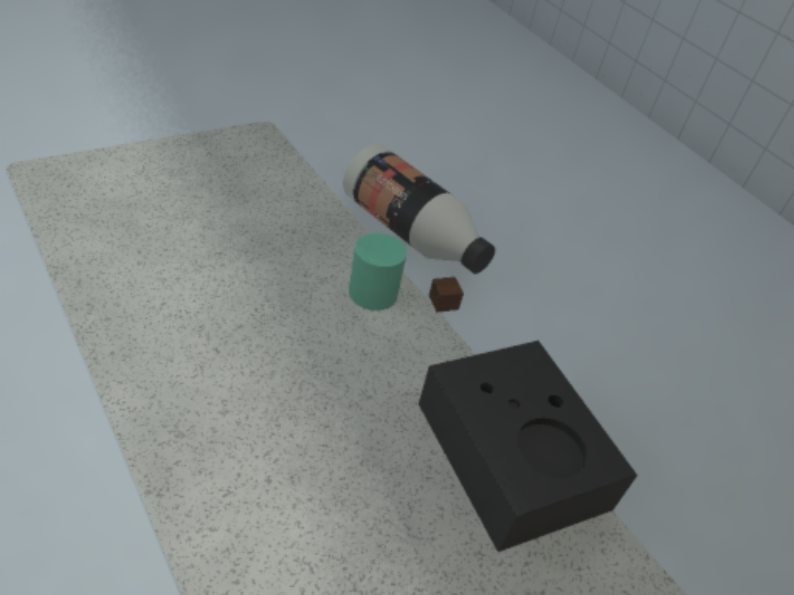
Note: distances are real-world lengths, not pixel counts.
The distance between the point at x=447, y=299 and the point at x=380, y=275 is 6.5 cm.
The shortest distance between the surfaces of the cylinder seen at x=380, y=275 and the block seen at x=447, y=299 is 2.7 cm.
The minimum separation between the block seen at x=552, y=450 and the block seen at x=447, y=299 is 8.2 cm.
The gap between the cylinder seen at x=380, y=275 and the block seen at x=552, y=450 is 9.9 cm.
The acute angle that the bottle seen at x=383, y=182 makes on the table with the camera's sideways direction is 47 degrees.
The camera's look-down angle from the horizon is 42 degrees.
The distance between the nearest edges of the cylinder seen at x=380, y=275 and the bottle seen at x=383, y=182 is 3.4 cm.
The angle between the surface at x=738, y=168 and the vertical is 0 degrees.
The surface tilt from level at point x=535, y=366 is 0 degrees.
